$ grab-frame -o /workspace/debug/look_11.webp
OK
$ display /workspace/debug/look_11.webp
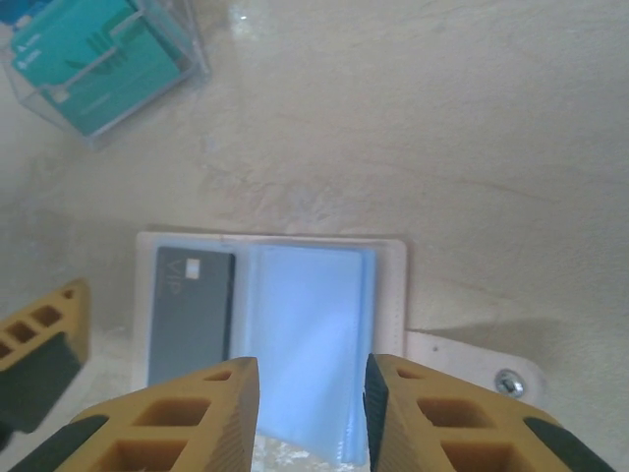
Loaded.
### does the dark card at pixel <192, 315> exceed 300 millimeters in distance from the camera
nope

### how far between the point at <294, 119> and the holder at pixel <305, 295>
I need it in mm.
It's about 92 millimeters.

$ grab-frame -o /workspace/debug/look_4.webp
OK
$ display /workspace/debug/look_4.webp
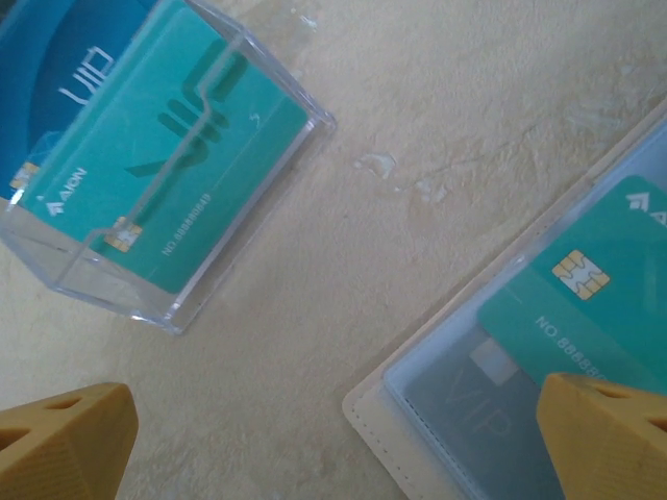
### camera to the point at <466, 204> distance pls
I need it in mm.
Somewhere near 134 millimeters.

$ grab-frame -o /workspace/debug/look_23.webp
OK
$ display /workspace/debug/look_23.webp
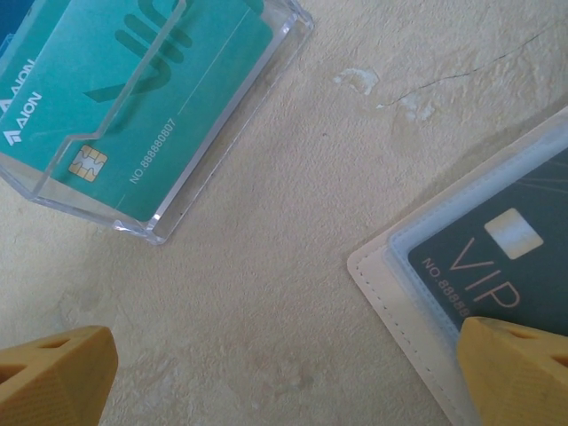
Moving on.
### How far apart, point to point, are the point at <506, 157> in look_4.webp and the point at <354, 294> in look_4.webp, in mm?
About 67 millimeters.

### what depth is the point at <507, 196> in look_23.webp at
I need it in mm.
Roughly 97 millimeters from the viewpoint.

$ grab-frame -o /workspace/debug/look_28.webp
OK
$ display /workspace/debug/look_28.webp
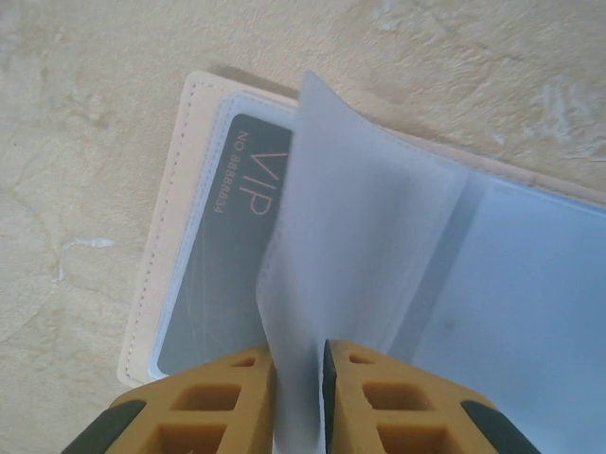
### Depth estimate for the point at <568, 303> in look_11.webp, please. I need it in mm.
Depth: 152 millimeters.

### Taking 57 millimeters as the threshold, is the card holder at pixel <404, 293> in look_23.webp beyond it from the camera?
yep

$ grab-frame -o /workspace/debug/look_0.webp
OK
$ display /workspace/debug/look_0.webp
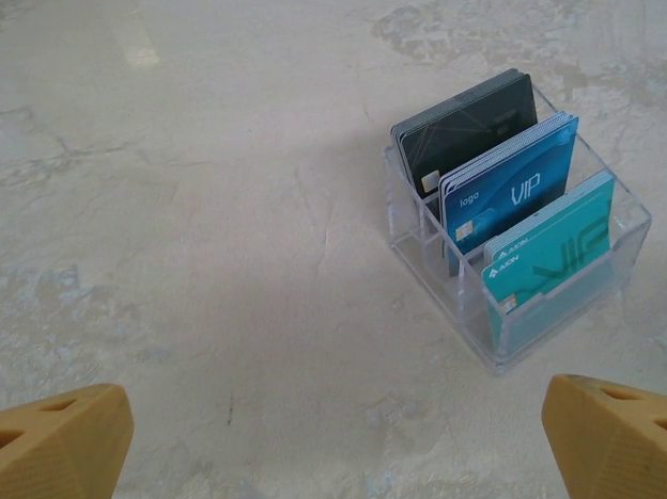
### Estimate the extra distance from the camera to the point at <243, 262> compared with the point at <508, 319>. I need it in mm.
Just about 63 millimeters.

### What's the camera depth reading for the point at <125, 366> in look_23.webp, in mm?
139 millimeters from the camera.

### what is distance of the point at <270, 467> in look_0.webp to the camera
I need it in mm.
The point at <270, 467> in look_0.webp sits about 200 millimeters away.

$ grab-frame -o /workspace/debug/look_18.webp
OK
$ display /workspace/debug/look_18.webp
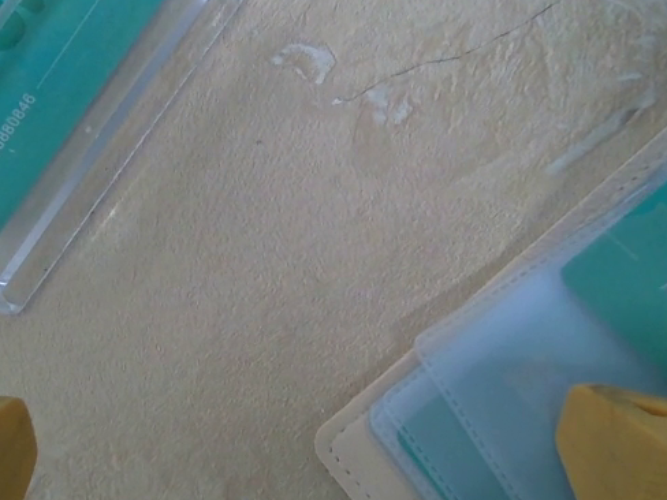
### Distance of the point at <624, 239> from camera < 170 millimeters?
yep

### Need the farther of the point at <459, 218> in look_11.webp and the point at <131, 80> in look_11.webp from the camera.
It would be the point at <131, 80> in look_11.webp.

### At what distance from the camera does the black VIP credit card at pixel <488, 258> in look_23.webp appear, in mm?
Roughly 96 millimeters from the viewpoint.

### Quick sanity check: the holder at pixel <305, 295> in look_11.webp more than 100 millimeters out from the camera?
yep

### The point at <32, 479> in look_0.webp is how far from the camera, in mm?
About 66 millimeters.

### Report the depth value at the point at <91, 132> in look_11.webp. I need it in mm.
Estimated at 253 millimeters.

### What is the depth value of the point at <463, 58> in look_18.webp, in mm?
Its depth is about 116 millimeters.

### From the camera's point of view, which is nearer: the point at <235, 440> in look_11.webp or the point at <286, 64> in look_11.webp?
Pretty sure it's the point at <235, 440> in look_11.webp.

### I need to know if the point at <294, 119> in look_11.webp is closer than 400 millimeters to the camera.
yep

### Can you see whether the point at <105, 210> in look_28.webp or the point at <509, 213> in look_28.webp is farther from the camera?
The point at <105, 210> in look_28.webp.

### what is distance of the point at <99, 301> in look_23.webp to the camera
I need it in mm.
I'd say 148 millimeters.

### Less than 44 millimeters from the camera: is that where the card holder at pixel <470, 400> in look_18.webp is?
nope

